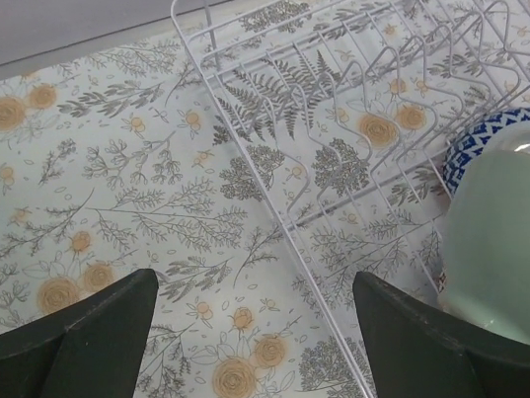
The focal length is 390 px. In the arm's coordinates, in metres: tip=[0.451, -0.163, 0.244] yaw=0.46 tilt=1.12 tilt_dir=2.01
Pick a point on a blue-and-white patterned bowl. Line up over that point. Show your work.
Blue-and-white patterned bowl: pixel (518, 127)
Where the gripper would land: (244, 309)
Offset right in the picture ≈ 0.223 m
Offset up in the picture ≈ 0.144 m
Picture right, in the arm's axes = (cos(yaw), sin(yaw)) = (cos(0.46), sin(0.46)) = (0.896, 0.444)
Picture up, in the arm's axes = (-sin(yaw), cos(yaw)) = (-0.444, 0.896)
Move = offset right × picture right + offset up × picture up = 0.223 × (0.896, 0.444) + 0.144 × (-0.444, 0.896) = (0.136, 0.228) m
Goal = tip + move = (0.451, -0.163) + (0.136, 0.228) = (0.587, 0.065) m
Length of the move = √(0.136² + 0.228²) = 0.265 m
Lined up to begin with (within 0.02 m)? 0.265 ≥ 0.02, so no
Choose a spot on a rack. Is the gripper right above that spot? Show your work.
Rack: pixel (345, 93)
Where the gripper would land: (244, 309)
Offset right in the picture ≈ 0.105 m
Offset up in the picture ≈ 0.228 m
Picture right, in the arm's axes = (cos(yaw), sin(yaw)) = (cos(0.46), sin(0.46)) = (0.896, 0.444)
Picture up, in the arm's axes = (-sin(yaw), cos(yaw)) = (-0.444, 0.896)
Move = offset right × picture right + offset up × picture up = 0.105 × (0.896, 0.444) + 0.228 × (-0.444, 0.896) = (-0.007, 0.251) m
Goal = tip + move = (0.451, -0.163) + (-0.007, 0.251) = (0.444, 0.088) m
Length of the move = √((-0.007)² + 0.251²) = 0.251 m
Lined up (within 0.02 m)? 0.251 ≥ 0.02, so no
